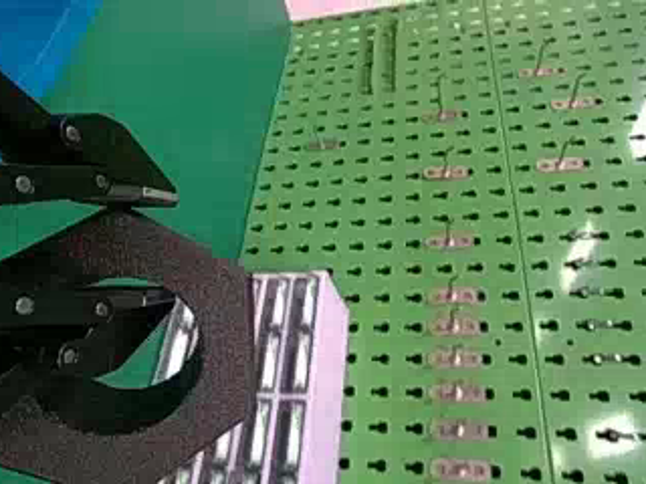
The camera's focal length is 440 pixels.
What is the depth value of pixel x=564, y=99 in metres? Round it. 0.82 m
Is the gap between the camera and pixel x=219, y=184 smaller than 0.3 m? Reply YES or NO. NO
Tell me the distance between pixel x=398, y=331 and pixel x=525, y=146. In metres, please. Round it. 0.43 m
